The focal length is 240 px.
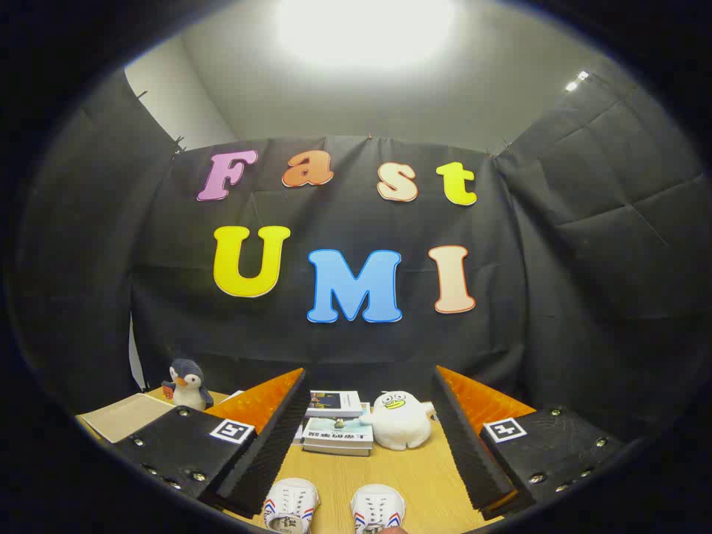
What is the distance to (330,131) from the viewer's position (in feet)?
7.885

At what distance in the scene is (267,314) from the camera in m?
0.883

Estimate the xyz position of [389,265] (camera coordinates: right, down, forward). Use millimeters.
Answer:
(131, -9, 945)

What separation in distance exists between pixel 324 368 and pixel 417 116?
8.667ft

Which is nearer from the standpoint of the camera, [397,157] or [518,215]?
[518,215]

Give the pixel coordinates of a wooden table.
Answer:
[409, 475]

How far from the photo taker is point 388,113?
2.048 meters

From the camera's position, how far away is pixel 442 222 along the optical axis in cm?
98.9

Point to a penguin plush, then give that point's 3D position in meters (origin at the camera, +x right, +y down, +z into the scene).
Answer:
(186, 383), at (-0.473, 0.354, 0.468)

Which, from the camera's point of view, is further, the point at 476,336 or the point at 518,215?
the point at 518,215

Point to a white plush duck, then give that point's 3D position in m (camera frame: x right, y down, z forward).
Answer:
[400,422], at (0.097, 0.412, 0.448)

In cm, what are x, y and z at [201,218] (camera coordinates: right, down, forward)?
(-72.4, -26.5, 95.4)

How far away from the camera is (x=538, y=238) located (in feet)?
2.699

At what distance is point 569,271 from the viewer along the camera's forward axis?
0.650 meters

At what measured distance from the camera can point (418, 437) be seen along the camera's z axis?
1.396 ft

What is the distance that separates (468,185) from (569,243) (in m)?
0.586

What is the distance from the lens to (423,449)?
16.45 inches

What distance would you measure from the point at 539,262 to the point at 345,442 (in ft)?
3.252

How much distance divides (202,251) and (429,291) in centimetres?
97.6

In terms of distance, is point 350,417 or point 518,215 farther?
point 518,215
